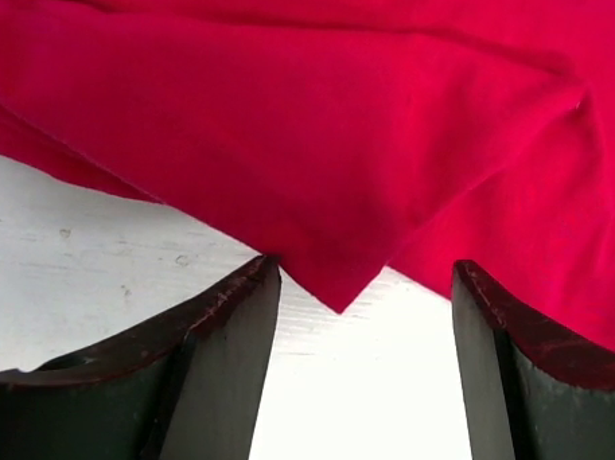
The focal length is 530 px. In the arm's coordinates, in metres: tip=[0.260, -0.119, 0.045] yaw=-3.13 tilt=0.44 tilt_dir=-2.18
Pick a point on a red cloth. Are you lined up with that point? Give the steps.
Red cloth: at (362, 77)
Spot straight below the gripper: (346, 229)
Offset right in the picture ≈ 0.007 m
Offset up in the picture ≈ 0.048 m
Picture right, in the arm's axes = (cos(yaw), sin(yaw)) = (cos(-3.13), sin(-3.13)) = (-1.000, -0.012)
Picture up, in the arm's axes = (-sin(yaw), cos(yaw)) = (0.012, -1.000)
Move = offset right * picture right + offset up * picture up = 0.007 * (-1.000, -0.012) + 0.048 * (0.012, -1.000) = (-0.006, -0.048) m
Goal = tip + move = (0.260, -0.119) + (-0.006, -0.048) = (0.254, -0.167) m
Length of the move = sqrt((-0.006)^2 + (-0.048)^2) = 0.048 m
Lined up (within 0.02 m)? 0.048 >= 0.02, so no
